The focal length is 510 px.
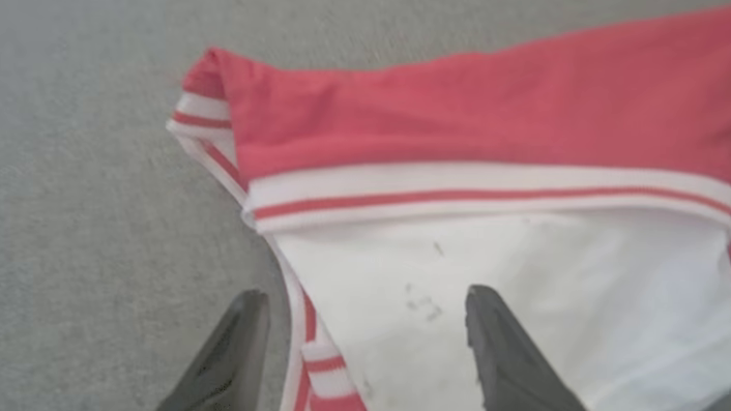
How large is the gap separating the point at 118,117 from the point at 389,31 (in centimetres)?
12.1

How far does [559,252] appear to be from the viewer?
0.154 metres

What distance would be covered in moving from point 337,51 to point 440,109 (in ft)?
0.232

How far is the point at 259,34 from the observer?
0.228 metres

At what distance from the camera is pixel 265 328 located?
0.324 feet

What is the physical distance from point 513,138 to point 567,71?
0.148 feet

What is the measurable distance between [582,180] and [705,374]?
0.068 metres

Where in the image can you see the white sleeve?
(551, 311)

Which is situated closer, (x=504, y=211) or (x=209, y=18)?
(x=504, y=211)

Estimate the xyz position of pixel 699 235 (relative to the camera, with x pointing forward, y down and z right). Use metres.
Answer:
(0.156, 0.009, 0.104)

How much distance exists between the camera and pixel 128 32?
230 mm

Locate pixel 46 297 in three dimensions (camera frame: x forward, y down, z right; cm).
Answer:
(16.5, 3.1, -10.6)

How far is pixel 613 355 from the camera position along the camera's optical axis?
5.94 inches

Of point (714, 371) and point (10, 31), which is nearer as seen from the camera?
point (714, 371)

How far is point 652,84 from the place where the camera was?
19.2 cm

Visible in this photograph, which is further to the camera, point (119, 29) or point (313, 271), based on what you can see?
point (119, 29)

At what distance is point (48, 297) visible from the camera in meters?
0.165

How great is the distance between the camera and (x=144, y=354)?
0.158m
